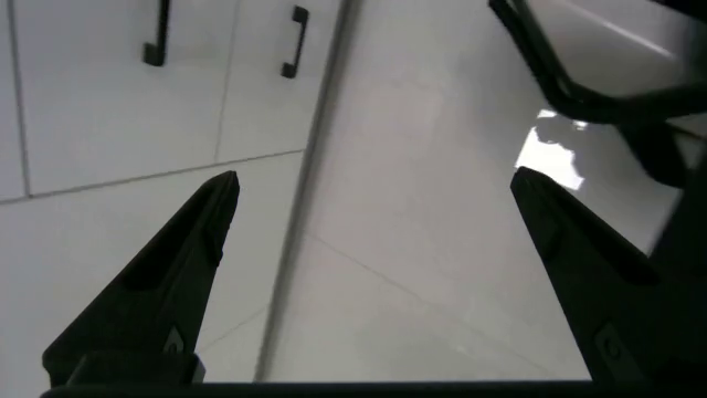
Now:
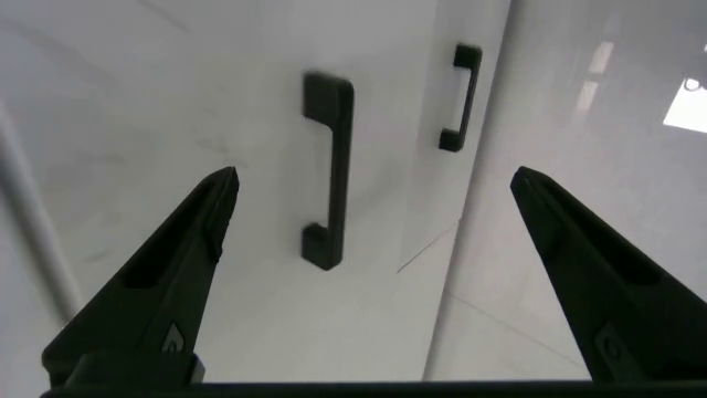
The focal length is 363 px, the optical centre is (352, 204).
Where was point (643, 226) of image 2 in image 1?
[422, 153]
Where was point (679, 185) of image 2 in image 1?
[440, 125]
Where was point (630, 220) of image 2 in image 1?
[416, 150]
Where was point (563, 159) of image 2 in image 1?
[382, 107]
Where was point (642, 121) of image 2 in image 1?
[423, 82]
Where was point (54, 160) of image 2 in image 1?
out of view
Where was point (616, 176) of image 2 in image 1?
[410, 119]
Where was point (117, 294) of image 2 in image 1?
on the gripper
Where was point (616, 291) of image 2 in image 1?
on the gripper
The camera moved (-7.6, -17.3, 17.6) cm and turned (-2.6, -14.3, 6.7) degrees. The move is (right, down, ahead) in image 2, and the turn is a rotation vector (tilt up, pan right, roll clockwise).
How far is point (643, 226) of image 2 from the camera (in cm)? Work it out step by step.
Match in image 1: (422, 153)
Lens distortion: small
Without the rotation = (422, 153) rotated by (2.6, 14.3, -6.7) degrees = (515, 117)
Parallax in x = 515 − 643 = -128 px
Pixels from centre = 515 − 352 = 163 px
Depth = (focal length × move right − pixels from centre × move ahead) ÷ parallax = (363 × (-7.6) − 163 × 17.6) ÷ (-128) = (-2758.8 − 2868.8) ÷ (-128) = -5627.6 ÷ (-128) = 44.0 cm
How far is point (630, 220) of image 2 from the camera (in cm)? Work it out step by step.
Match in image 1: (416, 150)
Lens distortion: small
Without the rotation = (416, 150) rotated by (2.6, 14.3, -6.7) degrees = (508, 115)
Parallax in x = 508 − 630 = -122 px
Pixels from centre = 508 − 352 = 156 px
Depth = (focal length × move right − pixels from centre × move ahead) ÷ parallax = (363 × (-7.6) − 156 × 17.6) ÷ (-122) = (-2758.8 − 2745.6) ÷ (-122) = -5504.4 ÷ (-122) = 45.1 cm
